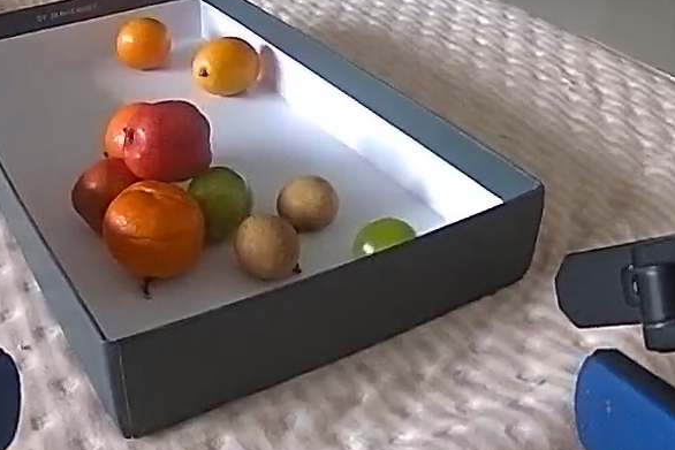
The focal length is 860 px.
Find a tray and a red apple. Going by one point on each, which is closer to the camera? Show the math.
Tray: at (36, 81), depth ≈ 47.8 cm
Red apple: at (171, 134), depth ≈ 33.7 cm
Comparison: 33.7 < 47.8
Closer to the camera: red apple
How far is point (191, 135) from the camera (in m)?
0.34
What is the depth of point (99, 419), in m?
0.26
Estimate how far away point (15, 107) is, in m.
0.45
